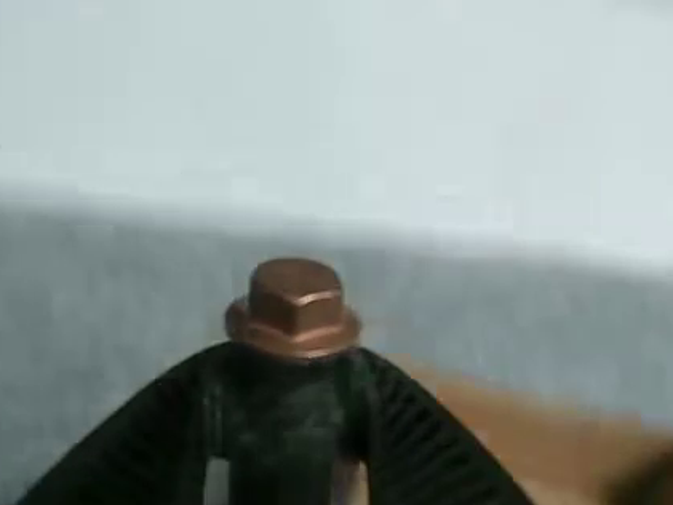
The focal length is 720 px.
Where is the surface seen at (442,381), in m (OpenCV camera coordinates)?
(0.042, 0.051, 0.290)

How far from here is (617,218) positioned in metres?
0.50

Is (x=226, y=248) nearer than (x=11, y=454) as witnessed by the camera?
No

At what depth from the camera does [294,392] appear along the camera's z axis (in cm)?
11.0

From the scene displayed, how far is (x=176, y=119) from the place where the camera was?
0.44 metres

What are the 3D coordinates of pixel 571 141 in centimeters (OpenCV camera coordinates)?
(15.4, -7.3, 47.2)

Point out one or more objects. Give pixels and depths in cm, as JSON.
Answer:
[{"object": "box", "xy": [595, 473], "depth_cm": 29.4}, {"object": "copper bolt", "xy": [293, 304], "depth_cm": 10.9}, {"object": "dark sleeve", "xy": [277, 457], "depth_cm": 11.0}]

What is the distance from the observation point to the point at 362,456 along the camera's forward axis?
0.386ft

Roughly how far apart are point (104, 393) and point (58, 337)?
5.2 centimetres

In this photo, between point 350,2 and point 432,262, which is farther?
point 432,262

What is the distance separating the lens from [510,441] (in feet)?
0.96

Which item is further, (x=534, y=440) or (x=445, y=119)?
(x=445, y=119)

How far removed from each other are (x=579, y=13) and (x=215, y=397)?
0.40 metres

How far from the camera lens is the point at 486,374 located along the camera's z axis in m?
0.40

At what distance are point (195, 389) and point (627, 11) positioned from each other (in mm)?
421

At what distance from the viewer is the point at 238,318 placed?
117mm

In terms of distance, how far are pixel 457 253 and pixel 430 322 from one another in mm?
75

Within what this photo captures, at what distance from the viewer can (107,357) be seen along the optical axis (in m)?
0.36
